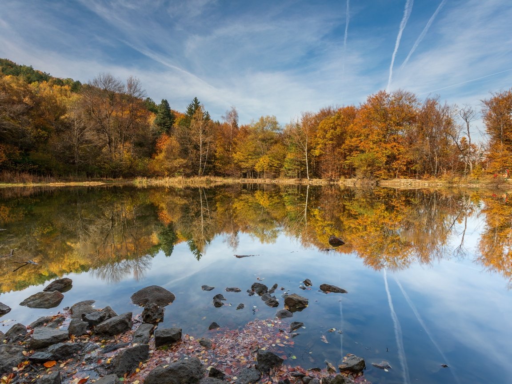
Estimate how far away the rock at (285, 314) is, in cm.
427.0
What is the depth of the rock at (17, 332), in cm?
369.9
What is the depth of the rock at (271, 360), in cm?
305.5
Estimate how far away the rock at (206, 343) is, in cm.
349.3
